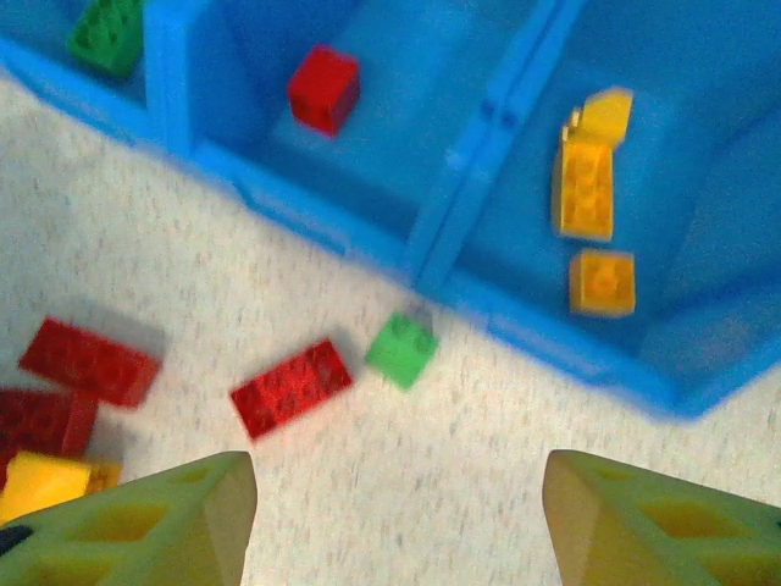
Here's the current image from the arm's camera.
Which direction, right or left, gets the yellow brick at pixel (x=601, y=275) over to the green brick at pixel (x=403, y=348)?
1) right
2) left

2)

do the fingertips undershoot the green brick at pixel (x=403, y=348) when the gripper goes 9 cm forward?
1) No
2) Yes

2)

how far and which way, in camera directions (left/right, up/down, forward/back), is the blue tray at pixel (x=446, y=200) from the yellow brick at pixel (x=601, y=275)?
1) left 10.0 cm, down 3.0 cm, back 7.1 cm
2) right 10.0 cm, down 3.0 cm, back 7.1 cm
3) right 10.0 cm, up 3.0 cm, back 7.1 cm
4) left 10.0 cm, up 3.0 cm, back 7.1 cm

4)

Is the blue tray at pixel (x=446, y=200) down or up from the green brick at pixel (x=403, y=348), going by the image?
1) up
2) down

1)

